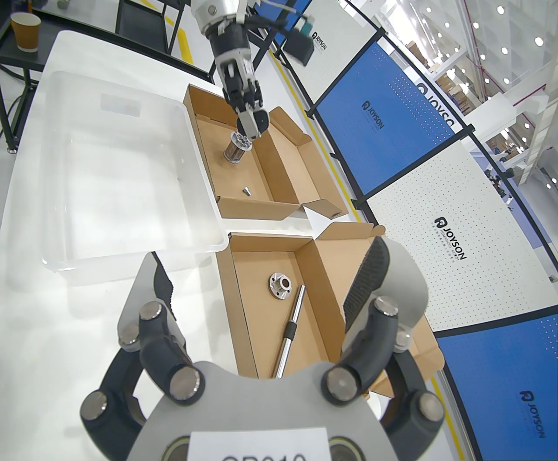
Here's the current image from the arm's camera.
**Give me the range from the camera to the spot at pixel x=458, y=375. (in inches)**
60.0 in

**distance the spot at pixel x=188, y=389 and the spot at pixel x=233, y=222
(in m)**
0.420 m

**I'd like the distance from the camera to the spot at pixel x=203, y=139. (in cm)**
51.1 cm

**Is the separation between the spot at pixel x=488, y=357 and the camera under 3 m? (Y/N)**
Y

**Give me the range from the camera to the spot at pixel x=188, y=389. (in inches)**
2.1 in

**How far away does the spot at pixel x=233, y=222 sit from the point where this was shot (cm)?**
46.6 cm

